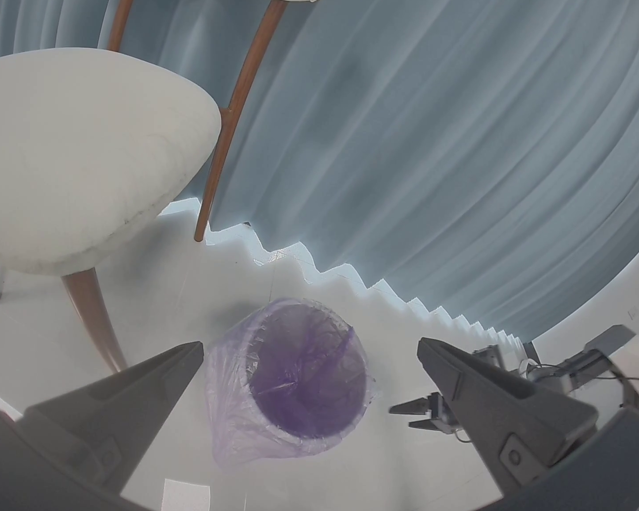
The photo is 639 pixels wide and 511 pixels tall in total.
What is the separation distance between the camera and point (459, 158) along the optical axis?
22.71 inches

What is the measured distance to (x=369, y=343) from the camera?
785 mm

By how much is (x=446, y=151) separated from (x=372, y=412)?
750 millimetres

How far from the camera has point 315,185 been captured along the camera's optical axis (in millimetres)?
554

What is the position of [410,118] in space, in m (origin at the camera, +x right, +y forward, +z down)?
(0.236, 0.500, -0.341)

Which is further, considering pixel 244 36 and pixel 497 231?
pixel 497 231

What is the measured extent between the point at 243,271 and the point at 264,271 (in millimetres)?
71

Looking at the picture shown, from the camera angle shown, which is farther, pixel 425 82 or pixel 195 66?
pixel 425 82

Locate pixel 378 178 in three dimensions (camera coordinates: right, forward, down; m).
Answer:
(0.168, 0.615, -0.214)

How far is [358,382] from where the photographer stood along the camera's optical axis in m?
0.42

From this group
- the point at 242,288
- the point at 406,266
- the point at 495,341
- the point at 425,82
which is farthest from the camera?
the point at 495,341

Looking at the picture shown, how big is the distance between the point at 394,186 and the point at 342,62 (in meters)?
0.35

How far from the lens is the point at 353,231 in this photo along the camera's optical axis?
0.72 meters

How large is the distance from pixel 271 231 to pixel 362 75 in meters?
0.48

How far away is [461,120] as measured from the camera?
1.478 ft

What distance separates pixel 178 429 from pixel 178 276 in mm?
360

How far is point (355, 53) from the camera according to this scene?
0.38 meters

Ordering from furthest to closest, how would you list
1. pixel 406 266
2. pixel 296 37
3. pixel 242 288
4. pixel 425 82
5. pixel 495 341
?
pixel 495 341, pixel 406 266, pixel 242 288, pixel 425 82, pixel 296 37

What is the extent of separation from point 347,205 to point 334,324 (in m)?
0.37

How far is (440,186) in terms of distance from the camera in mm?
662

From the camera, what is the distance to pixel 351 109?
459mm

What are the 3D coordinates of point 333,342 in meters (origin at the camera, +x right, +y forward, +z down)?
(0.031, 0.487, 0.188)
